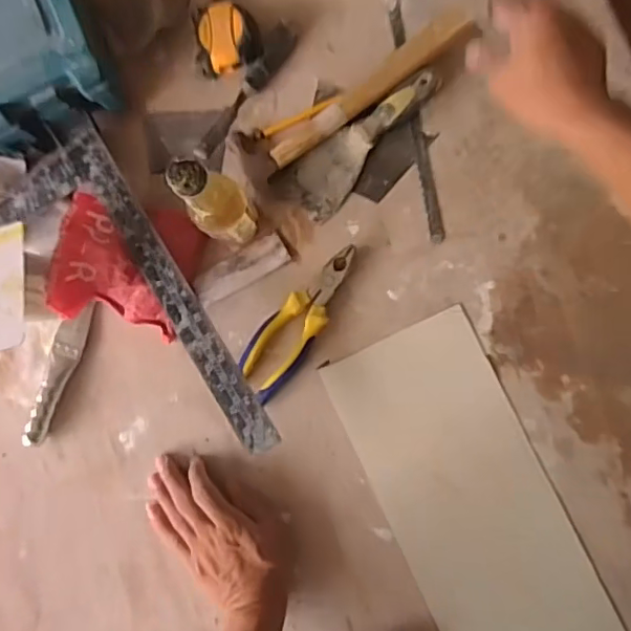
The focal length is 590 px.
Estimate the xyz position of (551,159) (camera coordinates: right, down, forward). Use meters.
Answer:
(0.251, -0.166, 0.639)

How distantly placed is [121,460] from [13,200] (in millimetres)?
323

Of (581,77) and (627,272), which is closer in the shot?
(581,77)

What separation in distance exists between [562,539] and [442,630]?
156mm

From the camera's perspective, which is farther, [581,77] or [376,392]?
[376,392]

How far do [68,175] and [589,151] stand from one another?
52.8 centimetres

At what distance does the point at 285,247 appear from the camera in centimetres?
66.6

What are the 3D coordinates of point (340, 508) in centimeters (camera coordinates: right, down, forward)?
(2.6, 20.9, 64.6)

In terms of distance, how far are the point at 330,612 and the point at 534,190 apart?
502 mm

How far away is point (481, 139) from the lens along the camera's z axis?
65.4 cm

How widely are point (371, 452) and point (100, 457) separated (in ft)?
1.01

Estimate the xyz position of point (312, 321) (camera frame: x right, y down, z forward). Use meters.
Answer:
(-0.003, 0.006, 0.634)

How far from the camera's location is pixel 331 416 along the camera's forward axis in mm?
649

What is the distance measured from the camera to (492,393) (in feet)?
2.09

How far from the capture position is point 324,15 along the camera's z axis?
675 millimetres

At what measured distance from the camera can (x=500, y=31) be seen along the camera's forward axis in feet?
1.65

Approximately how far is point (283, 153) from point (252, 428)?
299 mm

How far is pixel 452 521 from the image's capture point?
63.8 cm

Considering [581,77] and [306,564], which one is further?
[306,564]

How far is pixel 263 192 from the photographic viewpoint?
670 mm

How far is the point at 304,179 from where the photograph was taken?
26.24 inches
